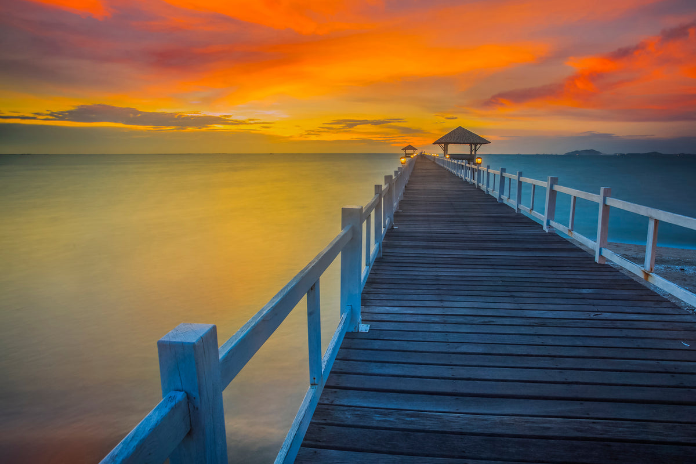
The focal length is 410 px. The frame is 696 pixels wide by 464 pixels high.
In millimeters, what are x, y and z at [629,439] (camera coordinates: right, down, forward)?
(1626, 1200, 2352)

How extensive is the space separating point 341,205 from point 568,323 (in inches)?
1212

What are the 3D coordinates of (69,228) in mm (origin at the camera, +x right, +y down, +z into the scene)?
(-17930, -243, 26203)

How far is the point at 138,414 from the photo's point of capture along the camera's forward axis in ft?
26.5

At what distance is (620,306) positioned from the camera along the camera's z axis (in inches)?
172

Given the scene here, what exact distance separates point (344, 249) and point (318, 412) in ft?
4.38

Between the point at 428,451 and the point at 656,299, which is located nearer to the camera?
the point at 428,451

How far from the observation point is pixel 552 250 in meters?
6.90

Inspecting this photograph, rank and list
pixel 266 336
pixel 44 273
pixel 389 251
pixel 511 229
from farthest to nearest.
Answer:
pixel 44 273
pixel 511 229
pixel 389 251
pixel 266 336

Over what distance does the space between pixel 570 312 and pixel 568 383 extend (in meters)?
1.53

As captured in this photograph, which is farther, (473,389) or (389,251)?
(389,251)

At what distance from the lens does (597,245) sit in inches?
240

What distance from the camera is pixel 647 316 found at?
4.11 metres

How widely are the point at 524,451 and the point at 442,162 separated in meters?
35.5

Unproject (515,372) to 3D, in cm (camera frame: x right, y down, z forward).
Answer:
(126, 106, 307)

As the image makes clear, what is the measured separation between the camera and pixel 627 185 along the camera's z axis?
54312mm

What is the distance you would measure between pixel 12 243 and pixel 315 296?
2633cm

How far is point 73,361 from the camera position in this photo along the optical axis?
32.6 feet

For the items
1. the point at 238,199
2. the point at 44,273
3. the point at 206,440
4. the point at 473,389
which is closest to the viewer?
the point at 206,440

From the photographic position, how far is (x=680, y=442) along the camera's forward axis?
2.31 metres

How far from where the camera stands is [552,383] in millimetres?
2936

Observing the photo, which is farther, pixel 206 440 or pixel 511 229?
pixel 511 229

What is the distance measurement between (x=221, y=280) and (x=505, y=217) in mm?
10631
